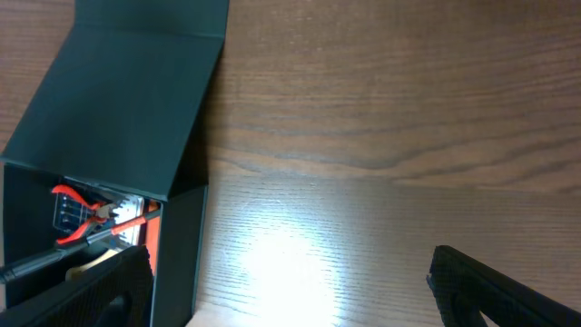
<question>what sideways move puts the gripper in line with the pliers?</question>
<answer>About 21.8 cm left, I think.</answer>
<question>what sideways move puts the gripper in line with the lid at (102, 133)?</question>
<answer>About 18.6 cm left, I think.</answer>
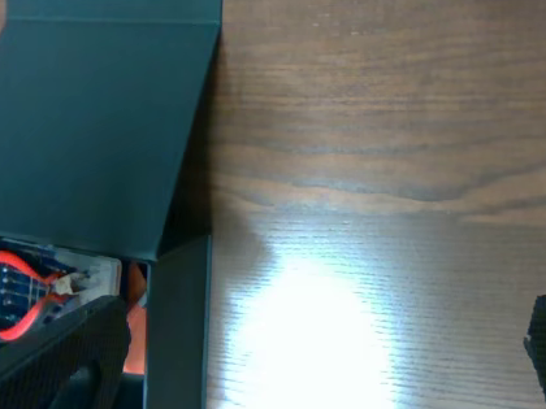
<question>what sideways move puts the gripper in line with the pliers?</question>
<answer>About 22.0 cm left, I think.</answer>
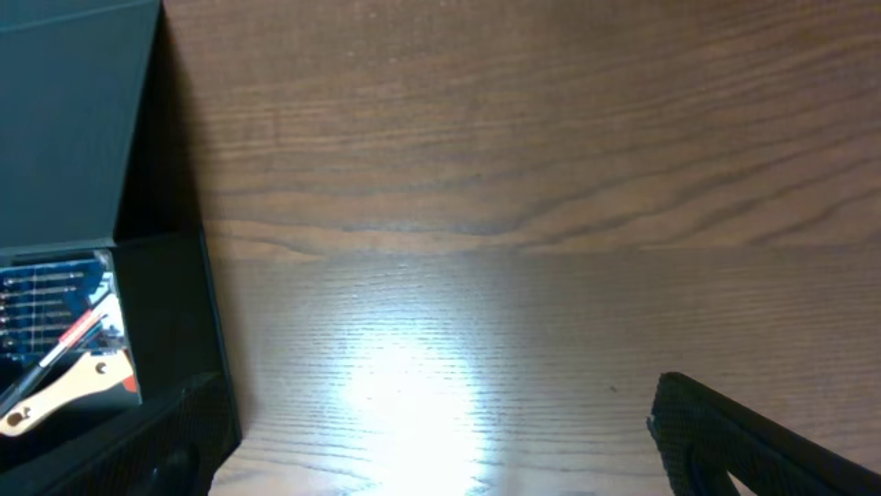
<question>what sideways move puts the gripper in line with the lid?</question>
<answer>About 25.9 cm left, I think.</answer>
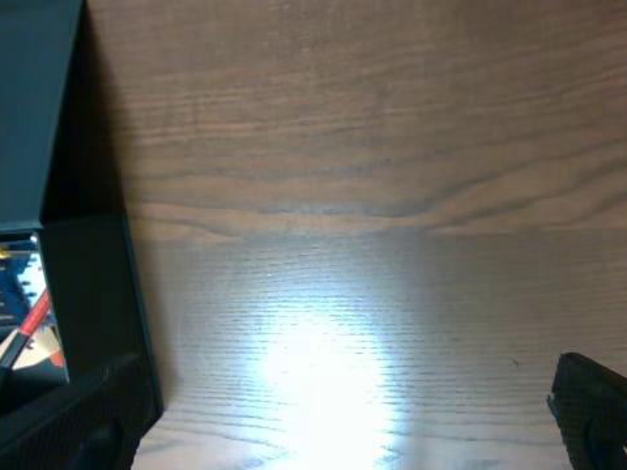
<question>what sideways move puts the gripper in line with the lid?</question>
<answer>About 26.1 cm left, I think.</answer>
